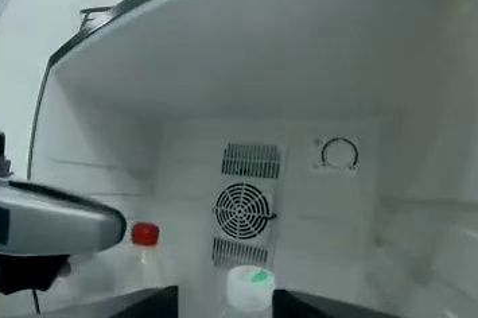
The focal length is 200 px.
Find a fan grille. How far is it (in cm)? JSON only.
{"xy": [243, 213], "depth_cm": 28.6}
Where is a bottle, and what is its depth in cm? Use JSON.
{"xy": [142, 271], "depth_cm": 20.7}
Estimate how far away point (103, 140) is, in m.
0.264
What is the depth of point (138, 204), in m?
0.337
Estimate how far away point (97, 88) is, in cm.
22.3
